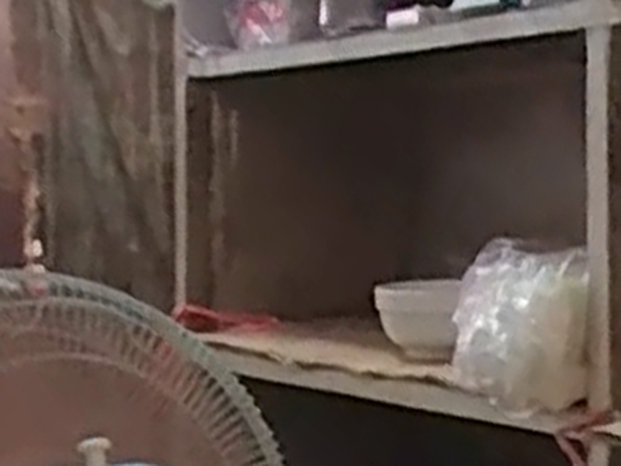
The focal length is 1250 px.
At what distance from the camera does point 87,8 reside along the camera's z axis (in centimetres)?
242.3

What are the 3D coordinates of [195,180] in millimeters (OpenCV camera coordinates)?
(-168, -77, 1872)

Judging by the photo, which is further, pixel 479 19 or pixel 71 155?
pixel 71 155

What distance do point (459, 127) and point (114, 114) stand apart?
3.089ft

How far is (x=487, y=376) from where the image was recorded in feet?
3.82

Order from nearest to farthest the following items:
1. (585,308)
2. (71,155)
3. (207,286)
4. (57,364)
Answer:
(57,364) < (585,308) < (207,286) < (71,155)

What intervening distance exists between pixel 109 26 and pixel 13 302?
1.52m

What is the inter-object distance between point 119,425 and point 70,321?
9.4 cm

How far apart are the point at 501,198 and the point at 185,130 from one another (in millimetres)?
453

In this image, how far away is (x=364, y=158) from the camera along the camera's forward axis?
6.061 ft

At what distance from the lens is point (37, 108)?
2518 mm

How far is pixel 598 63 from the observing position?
3.720 ft

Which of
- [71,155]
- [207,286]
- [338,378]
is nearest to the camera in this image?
[338,378]

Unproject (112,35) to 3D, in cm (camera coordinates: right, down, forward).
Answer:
(-36.1, -36.4, 236.5)

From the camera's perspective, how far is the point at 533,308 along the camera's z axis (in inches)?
44.20

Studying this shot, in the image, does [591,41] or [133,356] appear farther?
[591,41]

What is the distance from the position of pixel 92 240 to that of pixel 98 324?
146.8cm

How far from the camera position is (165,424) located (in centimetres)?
102.0

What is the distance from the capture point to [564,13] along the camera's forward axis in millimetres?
1197

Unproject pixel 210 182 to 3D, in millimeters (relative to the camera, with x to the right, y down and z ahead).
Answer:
(-147, -75, 1898)

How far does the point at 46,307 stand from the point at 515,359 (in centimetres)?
43.1

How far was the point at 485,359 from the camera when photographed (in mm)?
1154
